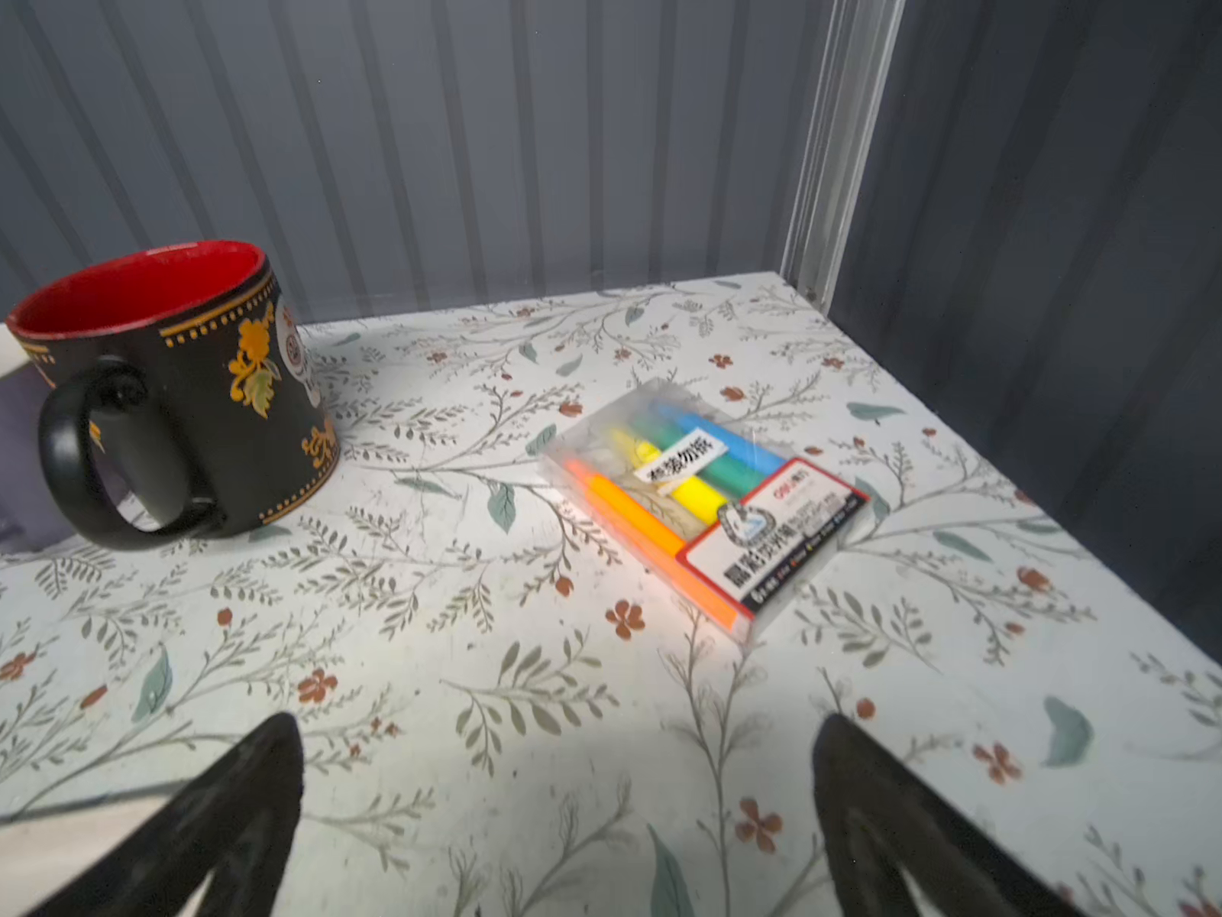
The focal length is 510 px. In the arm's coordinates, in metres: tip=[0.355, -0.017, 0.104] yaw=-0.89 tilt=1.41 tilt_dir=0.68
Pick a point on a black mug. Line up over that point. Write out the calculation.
Black mug: pixel (185, 398)
Where the gripper would land: (568, 910)
Gap right in the picture ≈ -0.162 m
Gap up in the picture ≈ 0.151 m
Picture right, in the arm's axes = (cos(yaw), sin(yaw)) = (cos(-0.89), sin(-0.89)) = (0.629, -0.777)
Picture up, in the arm's axes = (-sin(yaw), cos(yaw)) = (0.777, 0.629)
Move = gap right × picture right + gap up × picture up = -0.162 × (0.629, -0.777) + 0.151 × (0.777, 0.629) = (0.015, 0.221) m
Target = tip + move = (0.355, -0.017) + (0.015, 0.221) = (0.370, 0.204) m
Length of the move = √(0.015² + 0.221²) = 0.222 m
Lined up to begin with (within 0.02 m)? 0.222 ≥ 0.02, so no
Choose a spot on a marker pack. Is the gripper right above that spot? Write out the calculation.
Marker pack: pixel (709, 491)
Where the gripper would land: (568, 910)
Gap right in the picture ≈ 0.073 m
Gap up in the picture ≈ 0.139 m
Picture right, in the arm's axes = (cos(yaw), sin(yaw)) = (cos(-0.89), sin(-0.89)) = (0.629, -0.777)
Picture up, in the arm's axes = (-sin(yaw), cos(yaw)) = (0.777, 0.629)
Move = gap right × picture right + gap up × picture up = 0.073 × (0.629, -0.777) + 0.139 × (0.777, 0.629) = (0.154, 0.031) m
Target = tip + move = (0.355, -0.017) + (0.154, 0.031) = (0.509, 0.014) m
Length of the move = √(0.154² + 0.031²) = 0.157 m
Lined up (within 0.02 m)? 0.157 ≥ 0.02, so no
